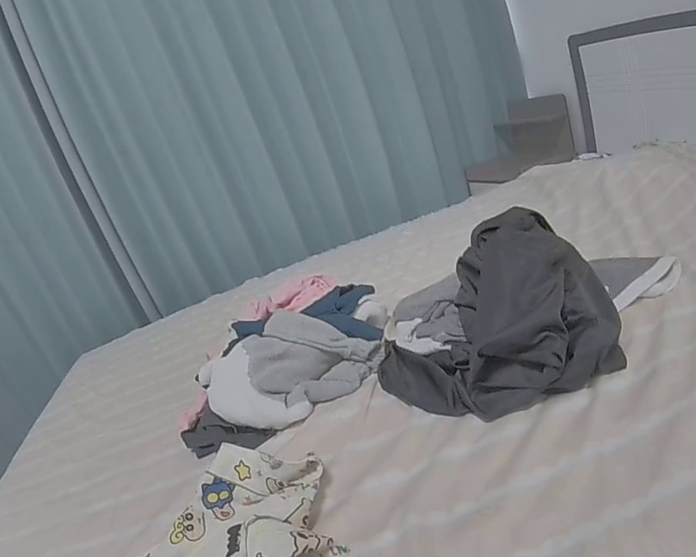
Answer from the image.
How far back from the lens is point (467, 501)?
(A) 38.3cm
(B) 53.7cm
A
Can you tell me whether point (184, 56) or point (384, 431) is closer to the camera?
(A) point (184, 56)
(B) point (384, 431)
B
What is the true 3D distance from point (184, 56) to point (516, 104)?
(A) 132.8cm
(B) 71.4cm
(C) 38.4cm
A
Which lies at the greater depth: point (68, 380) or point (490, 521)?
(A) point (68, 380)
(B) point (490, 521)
A
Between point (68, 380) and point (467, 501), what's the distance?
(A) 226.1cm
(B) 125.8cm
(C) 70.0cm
B
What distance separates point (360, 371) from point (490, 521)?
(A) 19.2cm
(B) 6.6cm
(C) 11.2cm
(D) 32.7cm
D
